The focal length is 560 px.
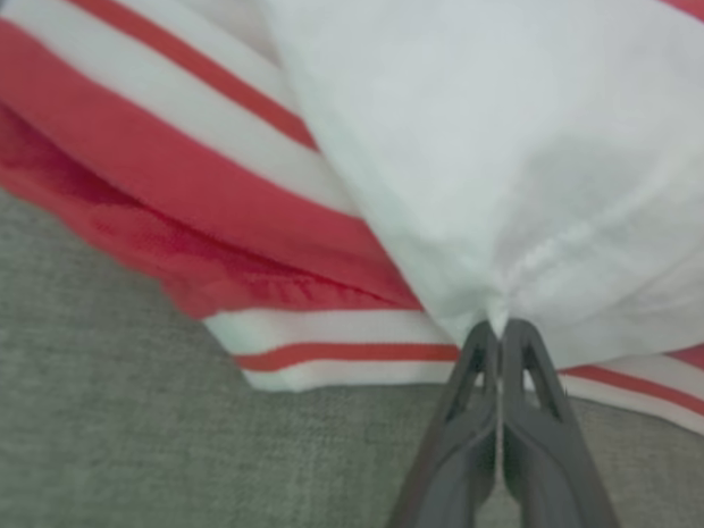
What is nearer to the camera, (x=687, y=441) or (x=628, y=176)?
(x=628, y=176)

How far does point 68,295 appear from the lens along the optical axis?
115 millimetres

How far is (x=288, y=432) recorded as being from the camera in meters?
0.108

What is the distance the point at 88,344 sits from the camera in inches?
4.40

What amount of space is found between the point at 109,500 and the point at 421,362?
2.30 inches

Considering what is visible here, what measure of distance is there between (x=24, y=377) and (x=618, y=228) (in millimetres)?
108

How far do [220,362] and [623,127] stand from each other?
88 millimetres

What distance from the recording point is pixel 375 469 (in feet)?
0.349

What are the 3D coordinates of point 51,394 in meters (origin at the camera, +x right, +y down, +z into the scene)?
(-0.051, 0.023, 0.107)

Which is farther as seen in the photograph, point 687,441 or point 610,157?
point 687,441

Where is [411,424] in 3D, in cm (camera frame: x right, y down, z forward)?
(1.2, 3.3, 11.1)

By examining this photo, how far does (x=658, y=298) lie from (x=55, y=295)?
0.115m

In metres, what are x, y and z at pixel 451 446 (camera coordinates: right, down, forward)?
(0.013, 0.025, 0.073)

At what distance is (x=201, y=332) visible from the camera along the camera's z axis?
115 millimetres

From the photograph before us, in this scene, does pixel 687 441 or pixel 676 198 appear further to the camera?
pixel 687 441

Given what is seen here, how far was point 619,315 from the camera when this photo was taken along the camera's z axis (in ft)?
0.341

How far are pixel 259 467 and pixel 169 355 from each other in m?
0.027

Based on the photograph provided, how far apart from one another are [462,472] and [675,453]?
7.9cm

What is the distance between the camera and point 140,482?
0.334ft

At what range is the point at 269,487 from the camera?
0.338 feet

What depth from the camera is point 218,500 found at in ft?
0.333
